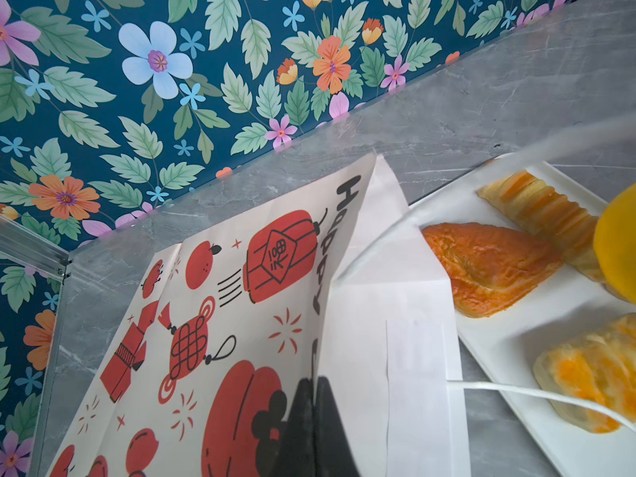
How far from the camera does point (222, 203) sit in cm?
45.3

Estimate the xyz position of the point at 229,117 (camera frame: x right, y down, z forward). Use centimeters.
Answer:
(-15.2, -19.2, 45.5)

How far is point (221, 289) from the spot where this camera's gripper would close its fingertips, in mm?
140

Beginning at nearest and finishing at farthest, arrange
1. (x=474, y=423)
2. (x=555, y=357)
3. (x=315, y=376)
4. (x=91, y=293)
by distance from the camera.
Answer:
(x=315, y=376) < (x=555, y=357) < (x=474, y=423) < (x=91, y=293)

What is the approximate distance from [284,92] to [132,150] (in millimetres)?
264

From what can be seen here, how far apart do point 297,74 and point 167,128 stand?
0.752 feet

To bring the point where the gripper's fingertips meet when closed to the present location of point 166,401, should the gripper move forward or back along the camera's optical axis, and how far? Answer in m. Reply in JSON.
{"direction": "forward", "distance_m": 0.090}

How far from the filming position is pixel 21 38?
1.000ft

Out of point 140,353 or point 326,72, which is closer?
point 140,353

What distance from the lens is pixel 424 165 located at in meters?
0.399

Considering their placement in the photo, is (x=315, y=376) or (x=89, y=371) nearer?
(x=315, y=376)

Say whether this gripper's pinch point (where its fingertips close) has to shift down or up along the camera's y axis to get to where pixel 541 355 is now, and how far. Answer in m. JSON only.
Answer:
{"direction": "down", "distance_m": 0.040}

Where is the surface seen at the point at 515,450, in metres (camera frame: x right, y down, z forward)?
(0.165, 0.165, 0.221)

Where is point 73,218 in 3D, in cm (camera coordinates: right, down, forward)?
(-42.9, -3.3, 46.5)

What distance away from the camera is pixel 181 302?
0.765 ft

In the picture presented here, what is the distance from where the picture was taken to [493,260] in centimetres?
25.6

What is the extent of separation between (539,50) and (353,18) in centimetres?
33.4

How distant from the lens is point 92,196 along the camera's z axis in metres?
0.452

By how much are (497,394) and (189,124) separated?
522 mm

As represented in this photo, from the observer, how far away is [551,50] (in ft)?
1.535

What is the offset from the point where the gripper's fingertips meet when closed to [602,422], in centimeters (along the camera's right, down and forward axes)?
(20.6, 7.1, 9.8)

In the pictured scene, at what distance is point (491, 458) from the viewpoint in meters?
0.221

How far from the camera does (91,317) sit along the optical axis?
0.389 metres

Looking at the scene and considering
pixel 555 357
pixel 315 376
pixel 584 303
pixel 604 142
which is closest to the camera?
pixel 315 376

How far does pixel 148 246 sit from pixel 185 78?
0.252 metres

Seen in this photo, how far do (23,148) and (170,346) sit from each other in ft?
1.275

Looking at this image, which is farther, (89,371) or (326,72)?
(326,72)
